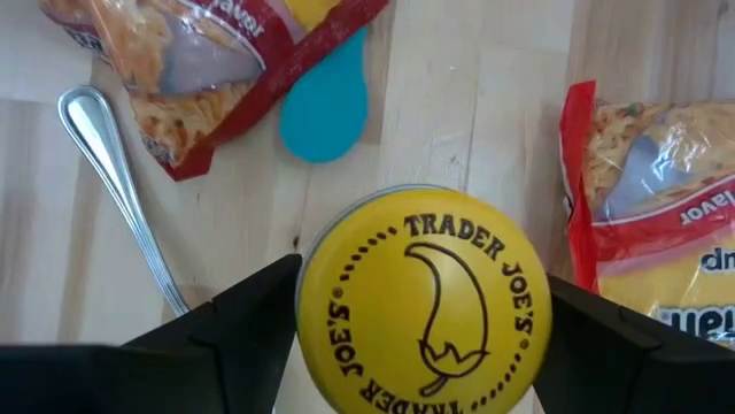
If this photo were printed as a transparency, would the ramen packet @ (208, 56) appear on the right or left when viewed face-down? Right
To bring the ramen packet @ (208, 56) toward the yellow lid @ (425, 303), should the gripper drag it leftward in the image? No
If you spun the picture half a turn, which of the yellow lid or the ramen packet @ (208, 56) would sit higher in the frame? The yellow lid
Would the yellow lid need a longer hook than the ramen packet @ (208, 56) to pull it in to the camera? No
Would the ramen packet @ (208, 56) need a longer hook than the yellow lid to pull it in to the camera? Yes
